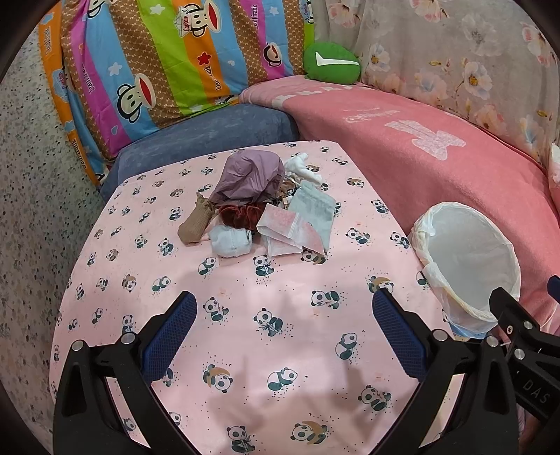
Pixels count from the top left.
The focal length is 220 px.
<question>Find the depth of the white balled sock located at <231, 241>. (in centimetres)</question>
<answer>27.2</answer>
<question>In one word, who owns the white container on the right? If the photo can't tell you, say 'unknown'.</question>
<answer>Unknown</answer>
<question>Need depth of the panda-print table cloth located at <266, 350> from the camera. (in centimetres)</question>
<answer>21.0</answer>
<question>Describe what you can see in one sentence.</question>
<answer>A heap of crumpled socks or small cloths lies on a pink panda-print cloth between my two black grippers, with a white basket on the right and a pink-covered bed and colourful curtains behind.</answer>
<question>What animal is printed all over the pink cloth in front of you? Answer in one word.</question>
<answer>Panda</answer>
